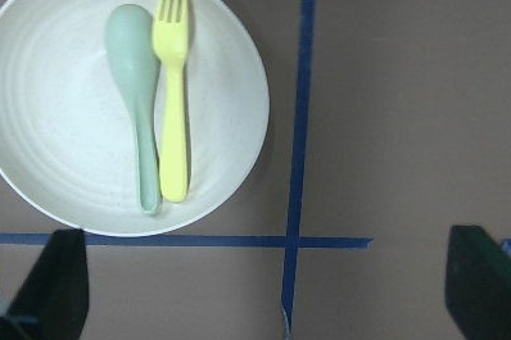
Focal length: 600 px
Which horizontal and vertical shift centers the end effector on the yellow fork @ (x=170, y=28) (inches)? No need to be exact. Answer in JSON. Use signs: + is left and up. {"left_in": 2, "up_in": 1}
Needed: the hand-frame displacement taking the fingertips to the spoon @ (x=127, y=35). Answer in inches. No need to be exact. Answer in JSON. Count left and up and forward as positive. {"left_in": 3, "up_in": 1, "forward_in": 10}
Question for the scene: gripper goes 5.5 inches ahead in its facing direction — is the yellow fork @ (x=170, y=28) still beyond it? Answer in JSON. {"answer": true}
